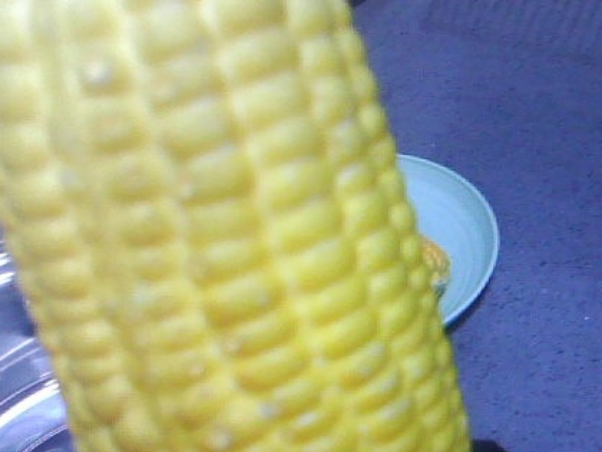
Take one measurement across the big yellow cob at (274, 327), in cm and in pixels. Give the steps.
True size: about 4.7 cm
Edges: (64, 396), (436, 276)
Size in the image = sqrt((436 - 64)^2 + (396 - 276)^2) = 391 px
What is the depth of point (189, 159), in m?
0.07
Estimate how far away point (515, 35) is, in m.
0.67
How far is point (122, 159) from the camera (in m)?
0.07
